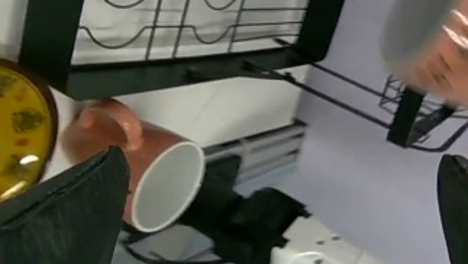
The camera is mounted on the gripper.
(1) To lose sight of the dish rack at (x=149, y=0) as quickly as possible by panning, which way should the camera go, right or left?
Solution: right
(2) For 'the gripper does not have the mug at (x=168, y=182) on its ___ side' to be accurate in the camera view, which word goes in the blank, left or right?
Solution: right
